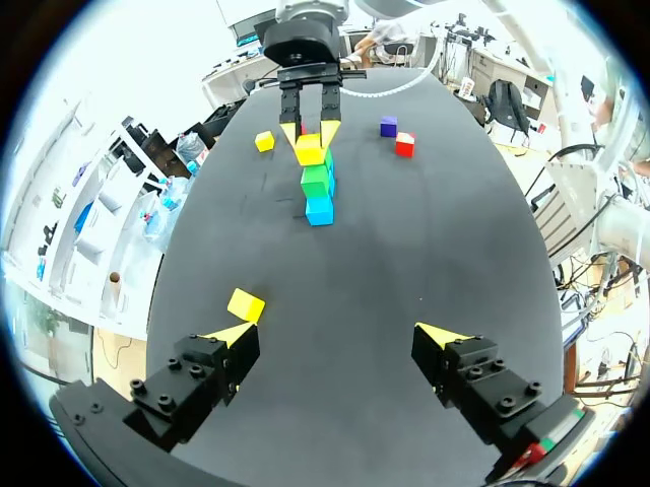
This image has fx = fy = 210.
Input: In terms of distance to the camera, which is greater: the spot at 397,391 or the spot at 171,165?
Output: When the spot at 397,391 and the spot at 171,165 are compared by camera distance, the farther is the spot at 171,165.
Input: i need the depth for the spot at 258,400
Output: From the lens, the spot at 258,400 is about 19.8 cm away.
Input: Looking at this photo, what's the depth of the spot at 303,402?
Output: The spot at 303,402 has a depth from the camera of 19.3 cm.
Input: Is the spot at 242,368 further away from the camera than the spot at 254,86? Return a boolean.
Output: False
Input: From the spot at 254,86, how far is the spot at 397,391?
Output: The distance separating the spot at 254,86 and the spot at 397,391 is roughly 212.8 cm.
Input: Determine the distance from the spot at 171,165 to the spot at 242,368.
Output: As the crow flies, the spot at 171,165 to the spot at 242,368 is 228.1 cm.
